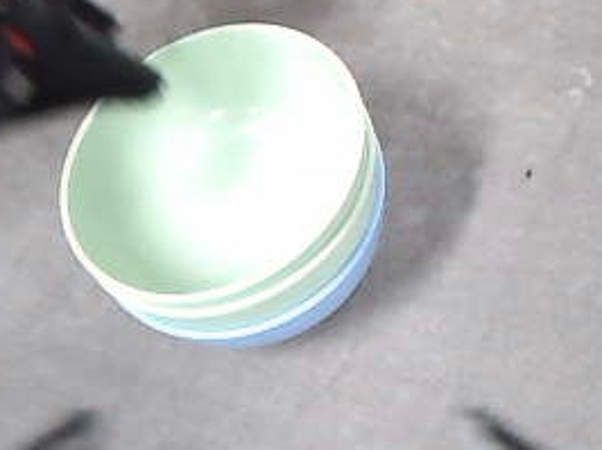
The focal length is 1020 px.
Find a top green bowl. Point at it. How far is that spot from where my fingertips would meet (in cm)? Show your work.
Where the fingertips would meet: pixel (282, 435), depth ≈ 13.4 cm
Top green bowl: pixel (198, 191), depth ≈ 48.0 cm
Ahead = object depth − fingertip depth = 48.0 − 13.4 = 34.6 cm
Right of the fingertips ≈ -4.0 cm
Down from the fingertips ≈ -4.8 cm
Straight-line distance = √(ahead² + right² + down²) = √(34.6² + (-4.0)² + (-4.8)²) = 35.2 cm
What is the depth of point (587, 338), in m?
0.427
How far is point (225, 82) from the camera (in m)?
0.470
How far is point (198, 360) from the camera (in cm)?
47.5
